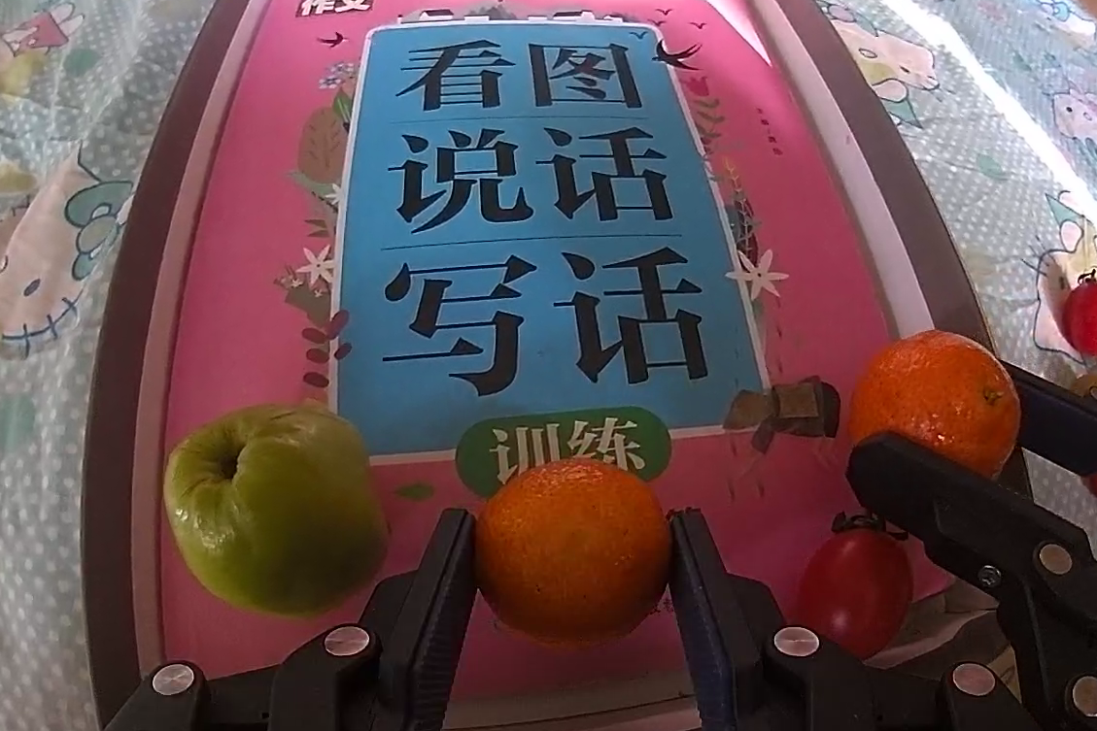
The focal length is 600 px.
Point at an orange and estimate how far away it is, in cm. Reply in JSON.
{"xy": [574, 550], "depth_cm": 10.1}
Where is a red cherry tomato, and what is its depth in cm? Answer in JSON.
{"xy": [856, 589], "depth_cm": 11.6}
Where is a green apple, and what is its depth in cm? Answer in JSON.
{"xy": [271, 510], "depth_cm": 8.3}
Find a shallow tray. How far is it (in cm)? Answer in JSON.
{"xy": [854, 116], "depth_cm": 18.1}
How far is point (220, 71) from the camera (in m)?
0.16
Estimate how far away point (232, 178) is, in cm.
15.7
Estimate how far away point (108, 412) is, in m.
0.10
